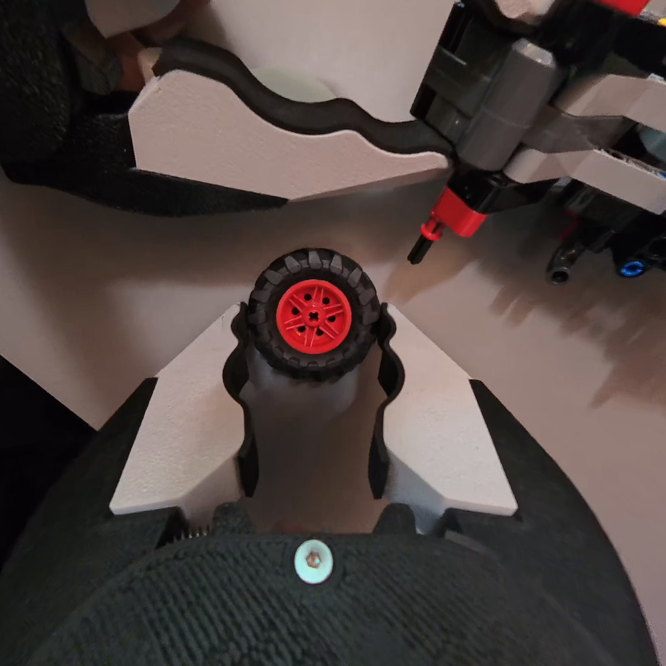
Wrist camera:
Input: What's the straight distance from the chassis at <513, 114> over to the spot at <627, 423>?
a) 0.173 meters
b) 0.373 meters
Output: a)
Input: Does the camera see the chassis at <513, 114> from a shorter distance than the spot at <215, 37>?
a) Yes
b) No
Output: a)
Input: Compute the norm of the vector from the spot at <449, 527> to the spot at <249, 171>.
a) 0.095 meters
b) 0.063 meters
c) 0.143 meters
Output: a)
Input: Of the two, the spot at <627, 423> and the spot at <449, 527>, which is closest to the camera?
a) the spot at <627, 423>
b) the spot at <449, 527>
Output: b)
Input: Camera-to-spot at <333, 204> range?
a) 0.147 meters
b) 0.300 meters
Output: a)
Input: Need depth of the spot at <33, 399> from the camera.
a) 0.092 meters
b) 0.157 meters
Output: b)
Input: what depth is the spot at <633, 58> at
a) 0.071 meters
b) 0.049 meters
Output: a)
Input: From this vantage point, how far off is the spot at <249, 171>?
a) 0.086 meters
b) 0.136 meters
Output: a)
